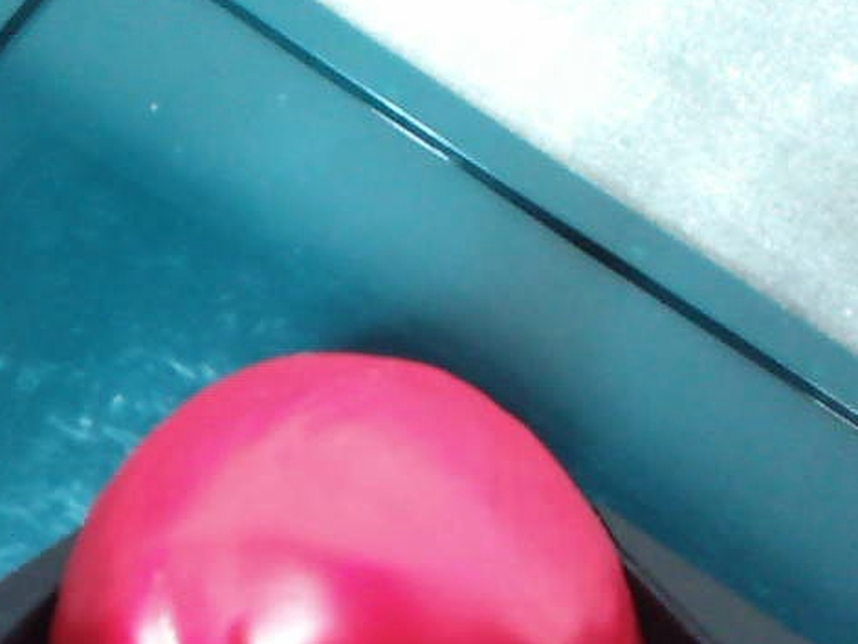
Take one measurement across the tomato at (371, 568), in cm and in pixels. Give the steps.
Real size ≈ 6.2 cm
Edges: (68, 568), (620, 568)
Size in the image = 620 - 68 = 552 px
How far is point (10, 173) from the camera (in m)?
0.159
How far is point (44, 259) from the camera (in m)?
0.156
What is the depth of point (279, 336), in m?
0.155
